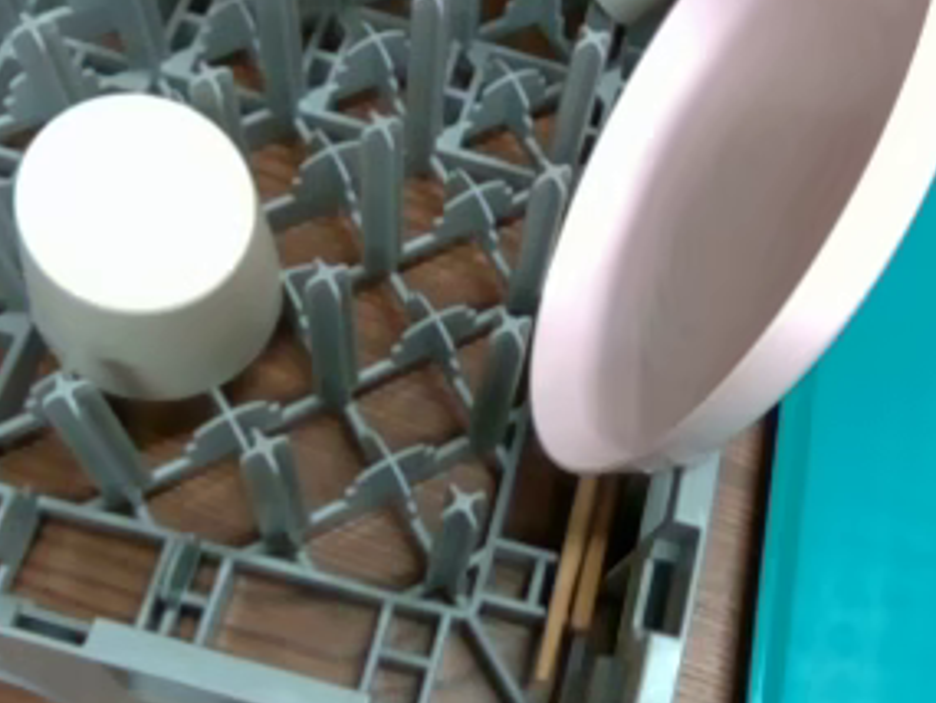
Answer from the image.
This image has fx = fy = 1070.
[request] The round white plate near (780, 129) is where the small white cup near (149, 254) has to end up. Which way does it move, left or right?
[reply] Right
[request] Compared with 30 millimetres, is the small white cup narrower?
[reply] No
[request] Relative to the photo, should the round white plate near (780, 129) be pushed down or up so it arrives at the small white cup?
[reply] Down
